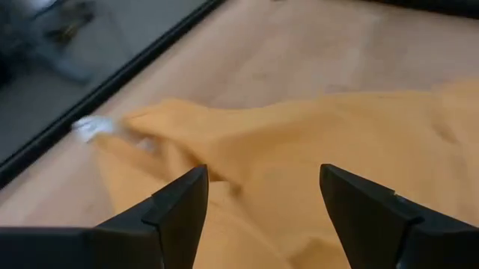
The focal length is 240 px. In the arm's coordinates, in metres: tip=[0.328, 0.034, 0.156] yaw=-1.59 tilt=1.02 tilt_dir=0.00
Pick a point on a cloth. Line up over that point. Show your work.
Cloth: at (398, 137)
Spot straight below the gripper: (256, 261)
Error right in the image ≈ 0.198 m
Error up in the image ≈ 0.151 m
Image right, in the arm's axes = (cos(yaw), sin(yaw)) = (cos(-1.59), sin(-1.59)) = (-0.019, -1.000)
Image up, in the arm's axes = (-sin(yaw), cos(yaw)) = (1.000, -0.019)
Move = error right × image right + error up × image up = 0.198 × (-0.019, -1.000) + 0.151 × (1.000, -0.019) = (0.147, -0.201) m
New position = tip + move = (0.328, 0.034) + (0.147, -0.201) = (0.475, -0.167) m
Distance to move = √(0.147² + (-0.201)²) = 0.249 m
Lined up before the move (within 0.02 m)? 0.249 ≥ 0.02, so no
